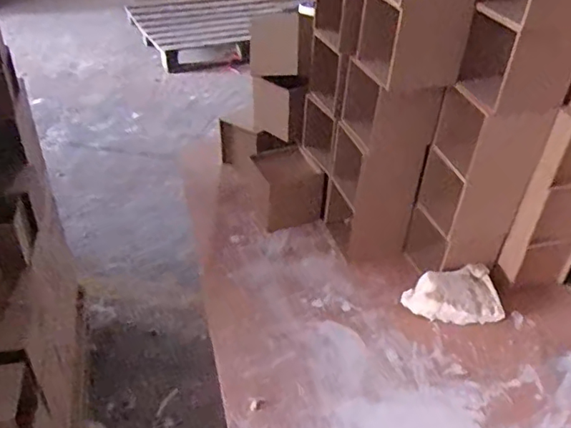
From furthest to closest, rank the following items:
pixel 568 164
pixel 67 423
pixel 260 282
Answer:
1. pixel 67 423
2. pixel 260 282
3. pixel 568 164

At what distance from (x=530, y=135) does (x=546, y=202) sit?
10.3 cm

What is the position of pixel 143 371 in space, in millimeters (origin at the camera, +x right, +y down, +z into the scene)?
(-450, 497, 1731)

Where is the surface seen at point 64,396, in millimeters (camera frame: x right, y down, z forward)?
(-567, 468, 1401)

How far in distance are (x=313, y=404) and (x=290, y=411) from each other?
3.5 centimetres

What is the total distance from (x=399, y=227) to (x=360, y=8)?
37.9 cm

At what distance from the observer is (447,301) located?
82.9 centimetres

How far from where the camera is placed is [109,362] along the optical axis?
1.713 m

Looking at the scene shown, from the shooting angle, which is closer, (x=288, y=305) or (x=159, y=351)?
(x=288, y=305)

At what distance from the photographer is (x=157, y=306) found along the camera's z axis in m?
2.042

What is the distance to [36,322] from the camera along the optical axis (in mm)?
1291

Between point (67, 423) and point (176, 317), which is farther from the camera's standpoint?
point (176, 317)

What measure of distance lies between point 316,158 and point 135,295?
49.57 inches

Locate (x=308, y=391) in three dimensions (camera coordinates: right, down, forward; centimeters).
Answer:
(3.2, 24.8, 76.2)

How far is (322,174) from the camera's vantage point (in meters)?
1.023

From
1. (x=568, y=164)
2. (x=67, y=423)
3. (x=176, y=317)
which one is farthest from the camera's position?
(x=176, y=317)

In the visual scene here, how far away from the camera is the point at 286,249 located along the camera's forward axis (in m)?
1.032

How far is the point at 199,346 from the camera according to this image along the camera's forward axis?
1789mm

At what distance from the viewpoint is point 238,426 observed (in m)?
0.696

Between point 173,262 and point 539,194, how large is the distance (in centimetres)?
165.7

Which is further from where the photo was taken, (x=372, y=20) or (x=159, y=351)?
(x=159, y=351)

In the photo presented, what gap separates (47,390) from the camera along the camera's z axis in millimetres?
1315

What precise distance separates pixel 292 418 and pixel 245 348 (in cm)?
17.1
